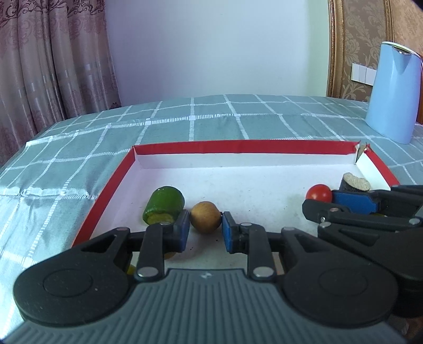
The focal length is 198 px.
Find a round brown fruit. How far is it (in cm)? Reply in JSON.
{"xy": [205, 217], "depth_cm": 14.3}
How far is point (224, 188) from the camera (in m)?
0.21
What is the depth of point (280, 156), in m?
0.23
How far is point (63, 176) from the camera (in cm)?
25.1
